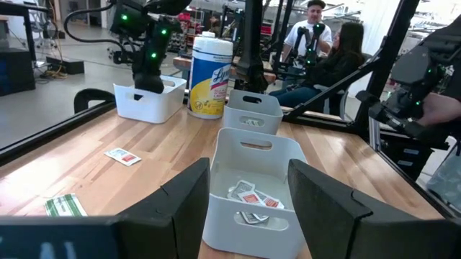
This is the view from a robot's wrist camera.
- Of the gripper's right or left sides in the wrist camera view, which one lacks the white printed packet @ [120, 155]?
A: left
B: right
- B
- Suppose the image is mirrored top-to-bottom; is the white printed packet @ [120, 155] then positioned lower in it than the green-striped packet @ [63, 205]?
A: no
B: yes
- B
